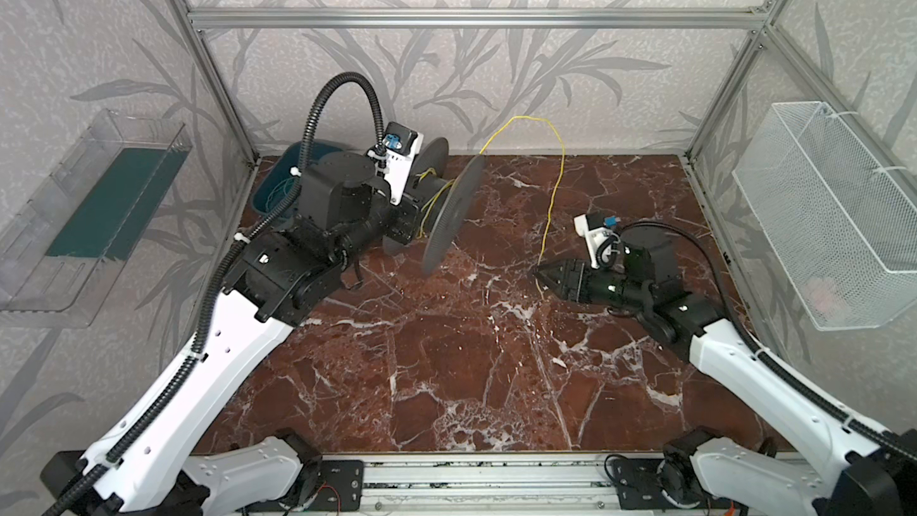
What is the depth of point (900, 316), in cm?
68.9
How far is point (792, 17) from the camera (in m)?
0.931
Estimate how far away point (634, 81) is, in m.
1.122
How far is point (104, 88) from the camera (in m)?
0.766
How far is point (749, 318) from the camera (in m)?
0.950
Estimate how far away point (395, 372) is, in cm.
87.5
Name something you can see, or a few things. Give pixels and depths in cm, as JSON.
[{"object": "aluminium frame rail", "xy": [201, 21], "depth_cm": 95.9}, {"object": "white wire mesh basket", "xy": [870, 261], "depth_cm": 61.6}]
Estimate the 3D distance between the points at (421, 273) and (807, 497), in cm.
70.3
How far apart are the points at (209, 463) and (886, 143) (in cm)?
105.0
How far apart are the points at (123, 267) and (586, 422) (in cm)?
77.2
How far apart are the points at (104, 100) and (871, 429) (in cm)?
108.4
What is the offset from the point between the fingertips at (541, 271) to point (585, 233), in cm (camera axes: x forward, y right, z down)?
-5.6, 6.0, -7.0
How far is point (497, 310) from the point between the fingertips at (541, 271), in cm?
19.9
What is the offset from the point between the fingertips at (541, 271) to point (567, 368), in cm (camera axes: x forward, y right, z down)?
8.0, 6.4, 19.6
